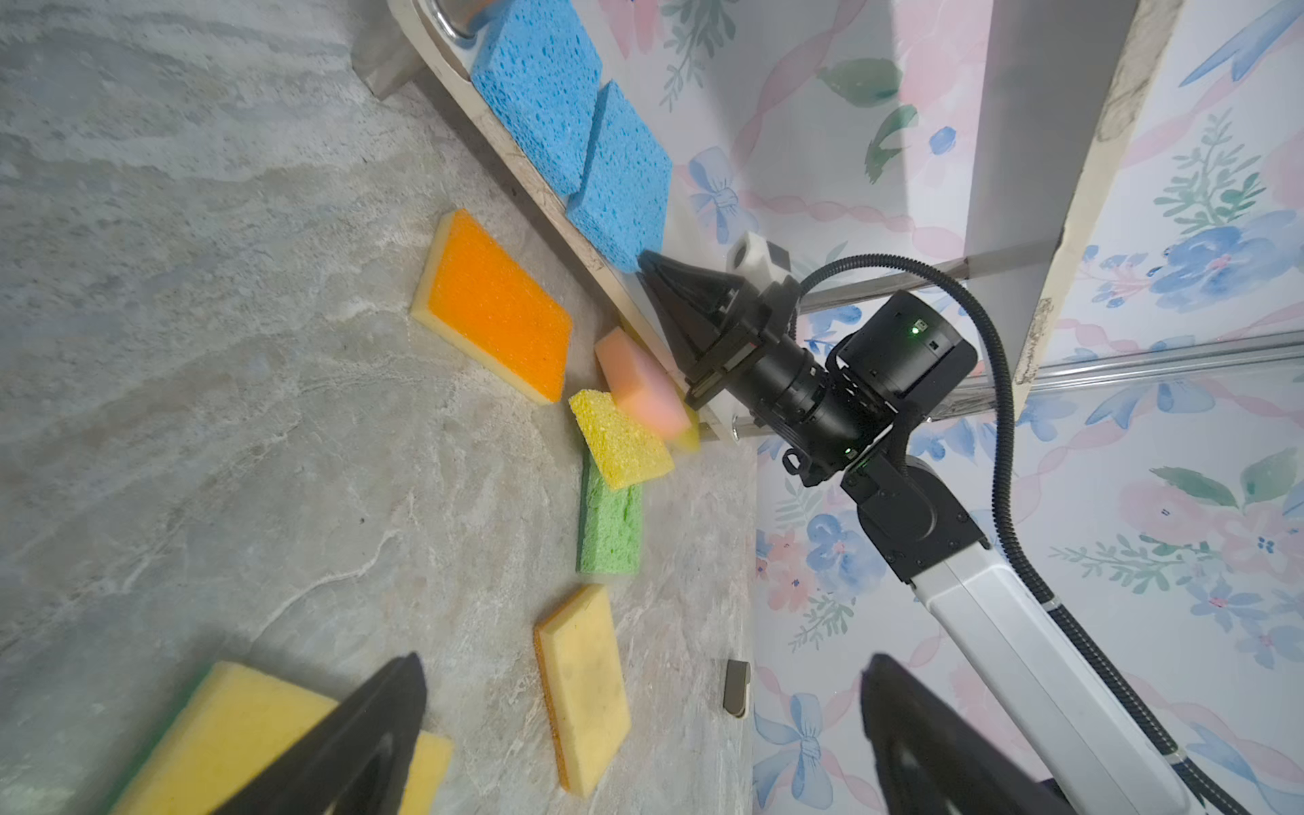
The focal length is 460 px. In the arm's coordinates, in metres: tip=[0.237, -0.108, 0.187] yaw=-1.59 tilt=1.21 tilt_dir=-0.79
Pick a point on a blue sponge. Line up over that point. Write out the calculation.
Blue sponge: at (536, 69)
Going straight down, the gripper lands at: (227, 628)
Error right in the image ≈ 0.056 m
Error up in the image ≈ 0.270 m
Image right, in the arm's axes = (cos(yaw), sin(yaw)) = (cos(-1.59), sin(-1.59)) = (-0.019, -1.000)
Image up, in the arm's axes = (-sin(yaw), cos(yaw)) = (1.000, -0.019)
Move = error right · image right + error up · image up = 0.056 · (-0.019, -1.000) + 0.270 · (1.000, -0.019) = (0.269, -0.061) m
Goal = tip + move = (0.237, -0.108) + (0.269, -0.061) = (0.506, -0.169) m
Length of the move = √(0.269² + (-0.061)²) = 0.276 m
Lined up before moving (within 0.02 m)? 0.276 ≥ 0.02, so no
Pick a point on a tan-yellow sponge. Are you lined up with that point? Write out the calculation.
Tan-yellow sponge: at (246, 714)
Going straight down, the gripper lands at: (227, 628)
Error right in the image ≈ 0.002 m
Error up in the image ≈ -0.026 m
Image right, in the arm's axes = (cos(yaw), sin(yaw)) = (cos(-1.59), sin(-1.59)) = (-0.019, -1.000)
Image up, in the arm's axes = (-sin(yaw), cos(yaw)) = (1.000, -0.019)
Move = error right · image right + error up · image up = 0.002 · (-0.019, -1.000) + (-0.026) · (1.000, -0.019) = (-0.026, -0.002) m
Goal = tip + move = (0.237, -0.108) + (-0.026, -0.002) = (0.211, -0.110) m
Length of the move = √((-0.026)² + (-0.002)²) = 0.026 m
Lined up (within 0.02 m)? 0.026 ≥ 0.02, so no
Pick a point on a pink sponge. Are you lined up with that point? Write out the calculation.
Pink sponge: at (645, 394)
Going straight down, the gripper lands at: (227, 628)
Error right in the image ≈ 0.243 m
Error up in the image ≈ 0.149 m
Image right, in the arm's axes = (cos(yaw), sin(yaw)) = (cos(-1.59), sin(-1.59)) = (-0.019, -1.000)
Image up, in the arm's axes = (-sin(yaw), cos(yaw)) = (1.000, -0.019)
Move = error right · image right + error up · image up = 0.243 · (-0.019, -1.000) + 0.149 · (1.000, -0.019) = (0.144, -0.246) m
Goal = tip + move = (0.237, -0.108) + (0.144, -0.246) = (0.381, -0.354) m
Length of the move = √(0.144² + (-0.246)²) = 0.285 m
Lined up (within 0.02 m)? 0.285 ≥ 0.02, so no
